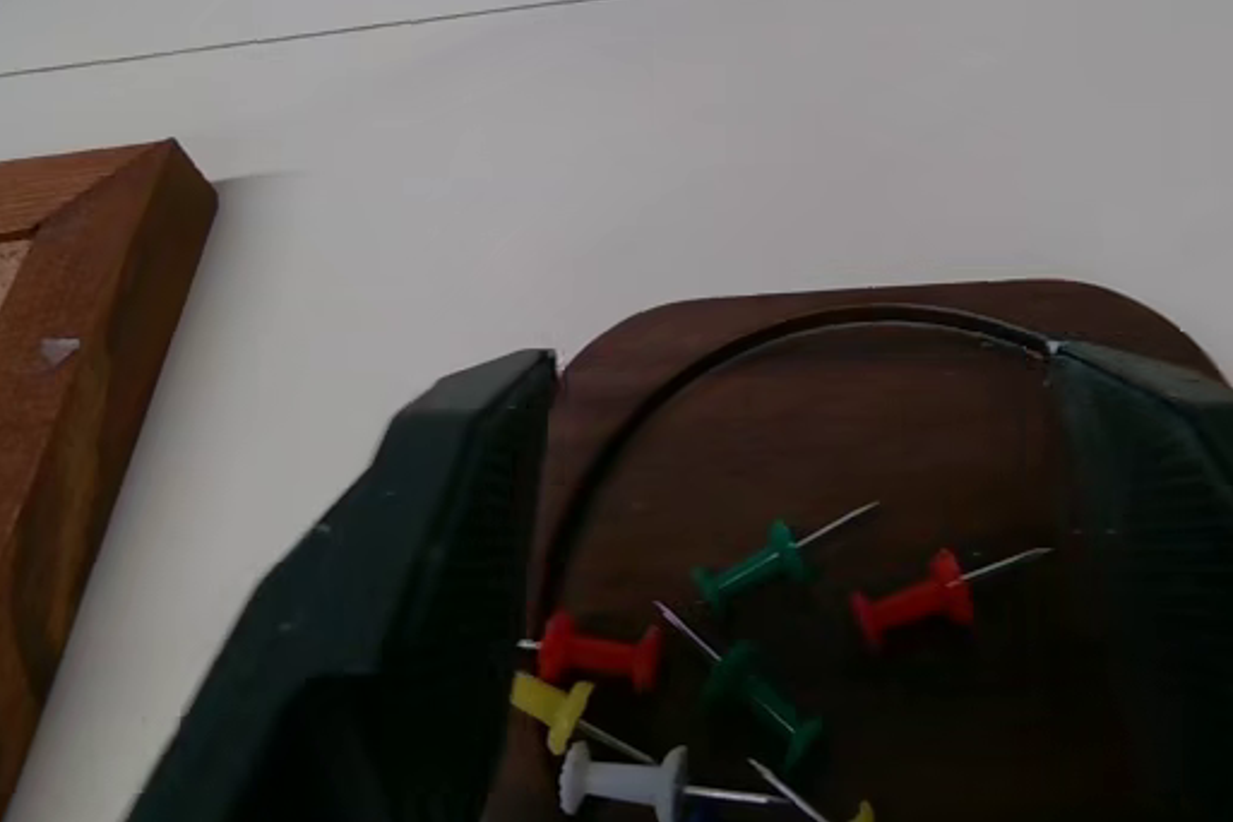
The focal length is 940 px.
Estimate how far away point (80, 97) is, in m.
0.214
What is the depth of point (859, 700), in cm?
12.5
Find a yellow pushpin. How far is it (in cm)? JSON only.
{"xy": [539, 700], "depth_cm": 12.7}
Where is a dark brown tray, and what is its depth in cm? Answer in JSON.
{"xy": [823, 414], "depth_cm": 14.5}
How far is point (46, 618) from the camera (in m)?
0.137
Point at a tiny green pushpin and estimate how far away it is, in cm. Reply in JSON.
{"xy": [731, 678], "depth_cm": 12.8}
